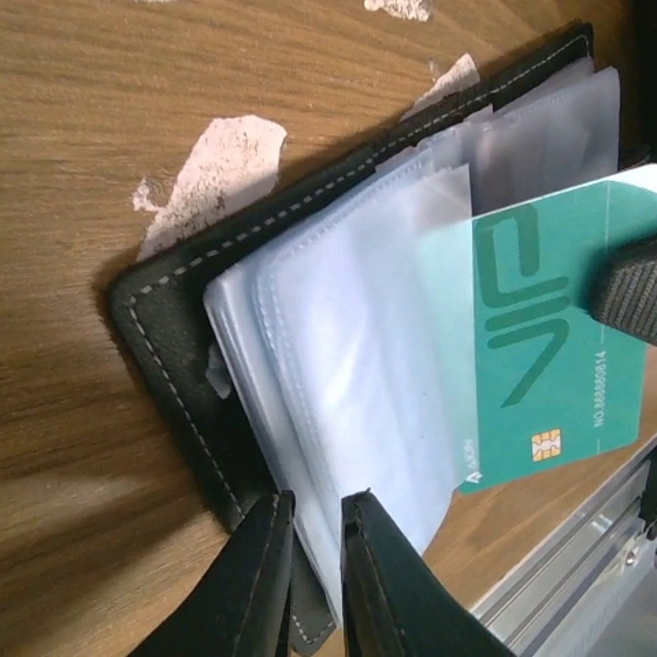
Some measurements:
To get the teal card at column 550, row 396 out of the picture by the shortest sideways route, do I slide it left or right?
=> right
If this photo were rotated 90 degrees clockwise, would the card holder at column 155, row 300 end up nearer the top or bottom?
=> top
